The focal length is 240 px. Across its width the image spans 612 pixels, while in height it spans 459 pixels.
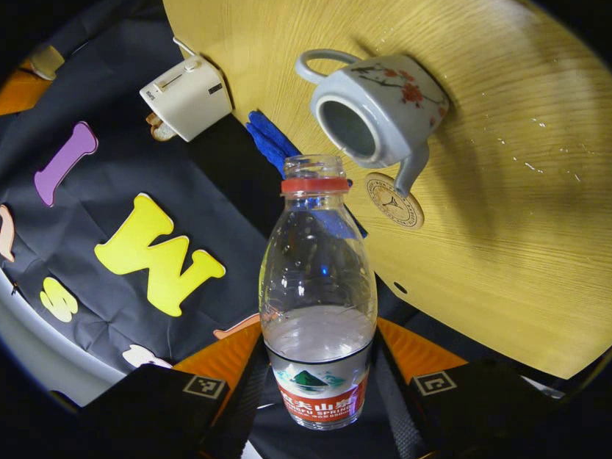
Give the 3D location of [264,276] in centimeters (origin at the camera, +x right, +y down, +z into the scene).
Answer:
(-1.8, 2.3, 10.1)

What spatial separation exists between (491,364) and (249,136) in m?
0.648

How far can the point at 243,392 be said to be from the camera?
68 millimetres

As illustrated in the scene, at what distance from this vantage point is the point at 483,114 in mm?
91

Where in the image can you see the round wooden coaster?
(395, 202)

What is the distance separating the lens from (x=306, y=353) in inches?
3.50

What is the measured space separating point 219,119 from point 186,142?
11.4 centimetres

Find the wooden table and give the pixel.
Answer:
(536,236)

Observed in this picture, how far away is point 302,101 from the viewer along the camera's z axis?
0.810 feet

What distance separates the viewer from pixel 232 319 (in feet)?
2.113

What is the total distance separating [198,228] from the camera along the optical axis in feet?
1.858

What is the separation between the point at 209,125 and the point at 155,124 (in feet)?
0.462

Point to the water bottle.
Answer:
(318, 287)

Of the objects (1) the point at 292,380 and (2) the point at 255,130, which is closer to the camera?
(1) the point at 292,380

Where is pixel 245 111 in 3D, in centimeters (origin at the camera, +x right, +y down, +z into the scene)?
(-13.7, -29.1, 44.6)

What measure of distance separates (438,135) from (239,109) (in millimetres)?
475

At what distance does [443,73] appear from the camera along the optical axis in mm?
90

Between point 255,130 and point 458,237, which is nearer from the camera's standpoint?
point 458,237

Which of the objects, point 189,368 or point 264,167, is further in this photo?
point 264,167

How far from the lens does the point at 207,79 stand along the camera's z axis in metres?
0.321

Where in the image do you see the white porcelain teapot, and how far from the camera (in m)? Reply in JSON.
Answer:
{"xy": [376, 112], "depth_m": 0.090}
